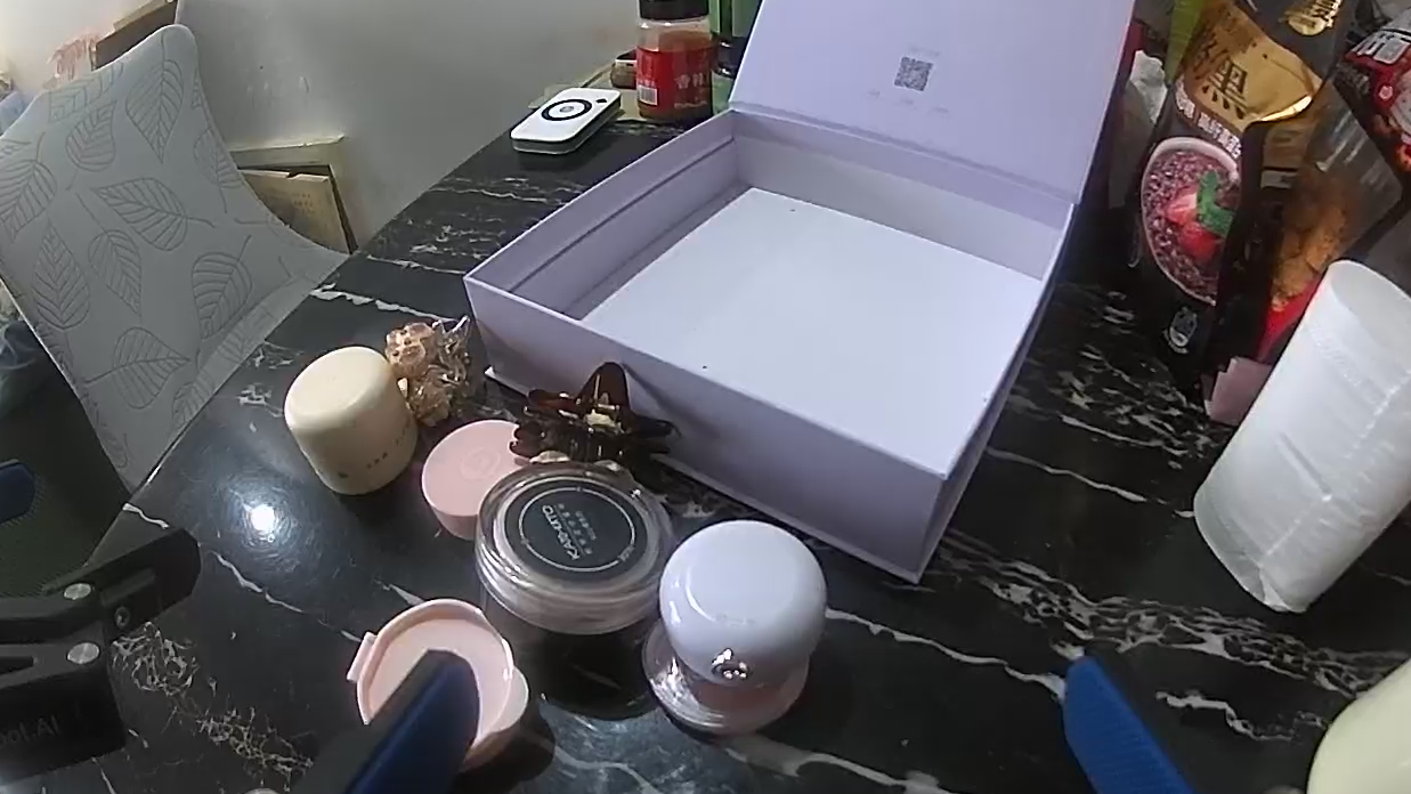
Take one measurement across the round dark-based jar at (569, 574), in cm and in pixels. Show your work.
True size ≈ 7.0 cm
Edges: (560, 656), (583, 464)
Apparent size = √((583 − 560)² + (656 − 464)²) = 193 px
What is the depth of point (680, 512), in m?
0.28
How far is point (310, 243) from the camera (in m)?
0.85
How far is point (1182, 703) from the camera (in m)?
0.22
